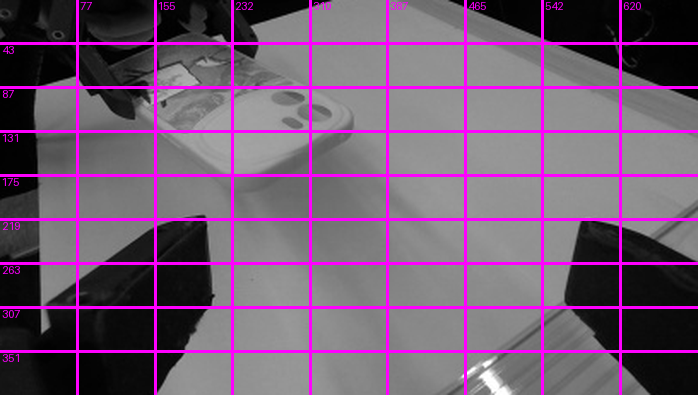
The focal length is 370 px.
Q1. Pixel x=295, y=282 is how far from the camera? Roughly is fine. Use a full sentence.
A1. From the viewpoint of this photo, pixel x=295, y=282 is 0.25 m away.

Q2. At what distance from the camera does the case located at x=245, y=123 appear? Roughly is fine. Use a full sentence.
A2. The case located at x=245, y=123 is at a depth of 0.19 m.

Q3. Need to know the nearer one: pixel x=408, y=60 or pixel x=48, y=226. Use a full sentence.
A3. The nearer to the camera, of pixel x=408, y=60 and pixel x=48, y=226, is pixel x=48, y=226.

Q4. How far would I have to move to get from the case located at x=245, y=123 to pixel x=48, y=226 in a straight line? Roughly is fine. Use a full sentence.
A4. Measured in 3D, the distance from the case located at x=245, y=123 to pixel x=48, y=226 is 0.25 m.

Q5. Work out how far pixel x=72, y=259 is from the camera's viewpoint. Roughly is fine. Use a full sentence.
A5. From the viewpoint of this photo, pixel x=72, y=259 is 0.29 m away.

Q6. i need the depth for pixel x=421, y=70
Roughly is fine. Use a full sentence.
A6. The picture puts pixel x=421, y=70 at a depth of 0.42 m.

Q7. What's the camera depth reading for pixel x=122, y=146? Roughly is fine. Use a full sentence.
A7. The z-distance from the camera to pixel x=122, y=146 is 0.38 m.

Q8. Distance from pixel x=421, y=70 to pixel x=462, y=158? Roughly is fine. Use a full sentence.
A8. Going straight from pixel x=462, y=158 to pixel x=421, y=70 covers 0.15 m.

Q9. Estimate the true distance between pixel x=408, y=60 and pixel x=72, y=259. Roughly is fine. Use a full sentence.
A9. The Euclidean distance from pixel x=408, y=60 to pixel x=72, y=259 measures 0.39 m.

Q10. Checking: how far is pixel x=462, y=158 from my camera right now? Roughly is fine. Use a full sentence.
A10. Pixel x=462, y=158 lies at roughly 0.32 m from the camera.

